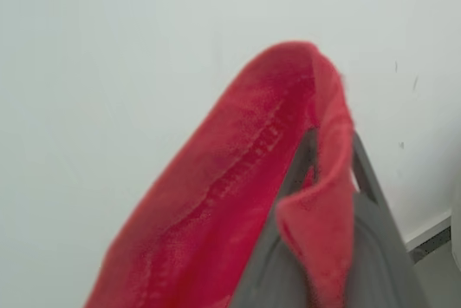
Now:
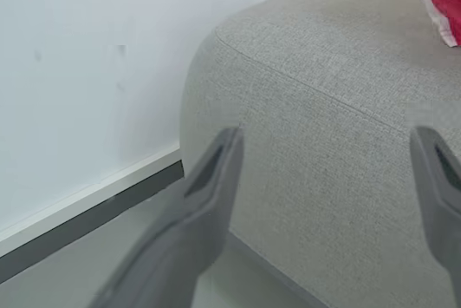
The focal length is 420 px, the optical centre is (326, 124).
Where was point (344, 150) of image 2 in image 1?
out of view
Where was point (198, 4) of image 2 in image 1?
[458, 103]
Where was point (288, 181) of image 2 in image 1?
out of view
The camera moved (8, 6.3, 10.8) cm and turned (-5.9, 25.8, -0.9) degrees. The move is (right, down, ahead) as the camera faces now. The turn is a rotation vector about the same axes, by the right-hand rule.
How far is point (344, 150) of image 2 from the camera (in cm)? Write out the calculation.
In image 1: out of view, so can't triangulate
Estimated depth ≈ 36.1 cm
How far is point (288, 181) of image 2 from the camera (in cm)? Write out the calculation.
In image 1: out of view, so can't triangulate
Estimated depth ≈ 39.6 cm
